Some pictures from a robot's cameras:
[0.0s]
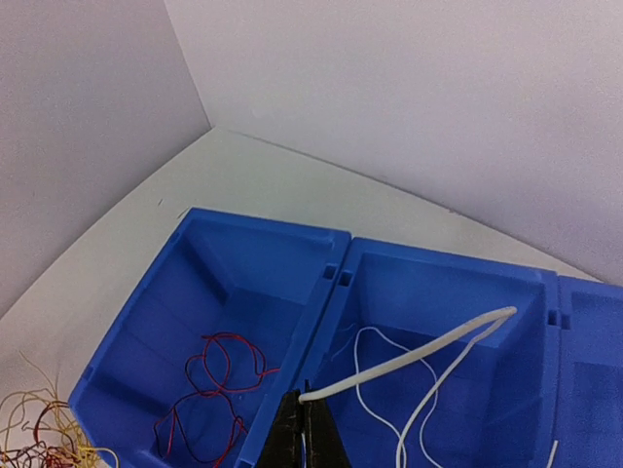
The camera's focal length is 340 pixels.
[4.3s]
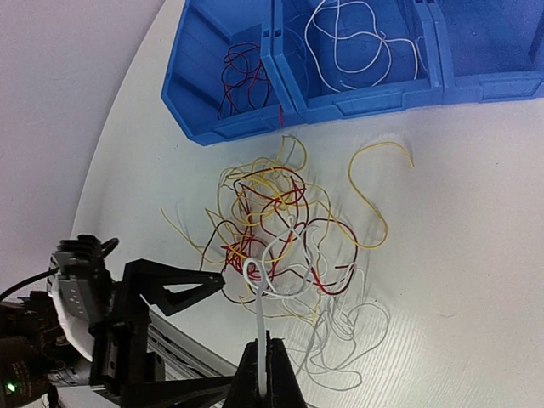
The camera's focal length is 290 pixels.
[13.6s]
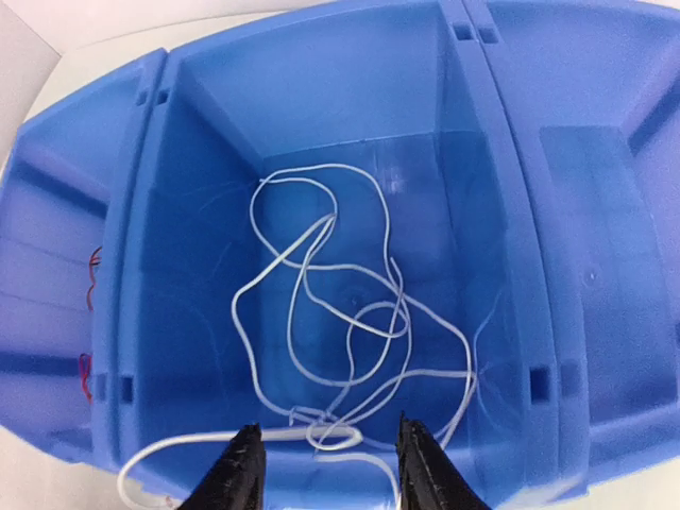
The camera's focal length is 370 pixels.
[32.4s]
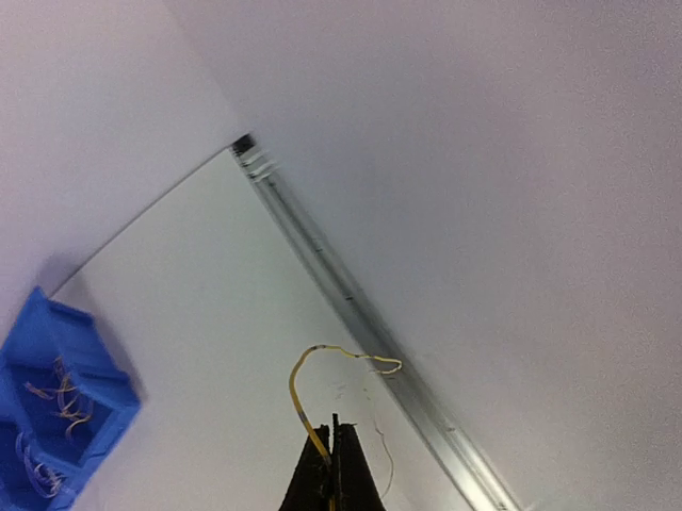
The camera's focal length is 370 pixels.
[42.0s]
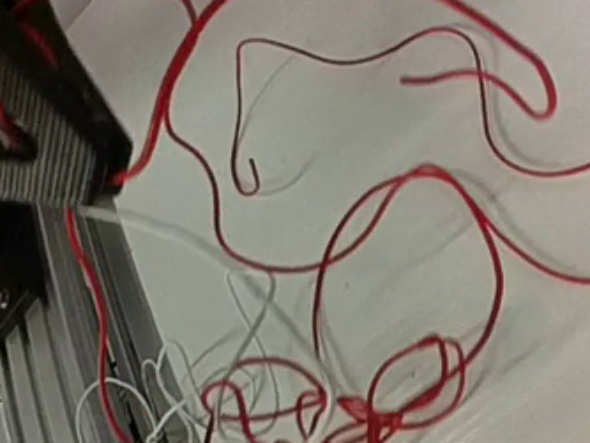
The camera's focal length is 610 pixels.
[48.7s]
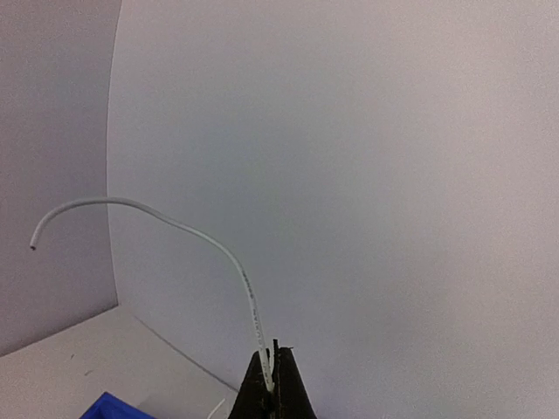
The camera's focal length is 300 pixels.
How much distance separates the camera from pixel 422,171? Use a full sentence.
The camera depth at pixel 422,171 is 278 mm.
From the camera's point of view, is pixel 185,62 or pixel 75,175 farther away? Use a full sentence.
Of the two, pixel 75,175 and pixel 185,62, the farther is pixel 75,175.
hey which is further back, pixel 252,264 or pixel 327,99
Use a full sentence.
Comparing pixel 327,99 and pixel 252,264, the more distant object is pixel 252,264.
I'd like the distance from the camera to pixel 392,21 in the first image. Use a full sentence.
The estimated depth of pixel 392,21 in the first image from the camera is 269 mm.
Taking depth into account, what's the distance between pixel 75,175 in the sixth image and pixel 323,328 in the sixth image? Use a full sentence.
The segment joining pixel 75,175 in the sixth image and pixel 323,328 in the sixth image has a length of 551 mm.
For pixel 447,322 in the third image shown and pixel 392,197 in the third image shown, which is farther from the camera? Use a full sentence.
Of pixel 447,322 in the third image shown and pixel 392,197 in the third image shown, the one sitting further away is pixel 392,197 in the third image shown.
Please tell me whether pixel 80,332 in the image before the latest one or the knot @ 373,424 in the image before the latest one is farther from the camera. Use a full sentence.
Out of pixel 80,332 in the image before the latest one and the knot @ 373,424 in the image before the latest one, the one further from the camera is pixel 80,332 in the image before the latest one.
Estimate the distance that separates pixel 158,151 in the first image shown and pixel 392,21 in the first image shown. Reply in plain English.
Straight-line distance, pixel 158,151 in the first image shown to pixel 392,21 in the first image shown: 472 mm.
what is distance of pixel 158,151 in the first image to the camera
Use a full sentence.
From where the picture was taken, pixel 158,151 in the first image is about 573 mm away.
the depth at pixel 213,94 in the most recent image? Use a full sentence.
From where the picture was taken, pixel 213,94 in the most recent image is about 400 mm away.
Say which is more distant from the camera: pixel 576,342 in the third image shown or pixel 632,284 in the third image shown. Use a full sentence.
Comparing pixel 632,284 in the third image shown and pixel 576,342 in the third image shown, the more distant object is pixel 632,284 in the third image shown.
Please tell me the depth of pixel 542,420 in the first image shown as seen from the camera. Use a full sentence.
The photo places pixel 542,420 in the first image shown at a depth of 131 mm.
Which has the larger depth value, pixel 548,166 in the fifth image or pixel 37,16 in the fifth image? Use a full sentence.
Of pixel 548,166 in the fifth image and pixel 37,16 in the fifth image, the more remote from the camera is pixel 548,166 in the fifth image.
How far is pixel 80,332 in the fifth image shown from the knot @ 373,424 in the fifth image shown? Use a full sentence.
The actual distance between pixel 80,332 in the fifth image shown and the knot @ 373,424 in the fifth image shown is close to 203 mm.
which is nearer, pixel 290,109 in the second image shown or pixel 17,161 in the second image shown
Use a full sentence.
Looking at pixel 290,109 in the second image shown and pixel 17,161 in the second image shown, the camera sits closer to pixel 290,109 in the second image shown.
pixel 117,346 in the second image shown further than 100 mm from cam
Yep
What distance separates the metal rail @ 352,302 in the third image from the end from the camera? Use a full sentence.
The range from the camera to the metal rail @ 352,302 in the third image from the end is 439 mm.
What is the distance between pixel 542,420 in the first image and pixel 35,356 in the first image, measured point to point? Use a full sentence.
Taking depth into account, pixel 542,420 in the first image and pixel 35,356 in the first image are 554 mm apart.
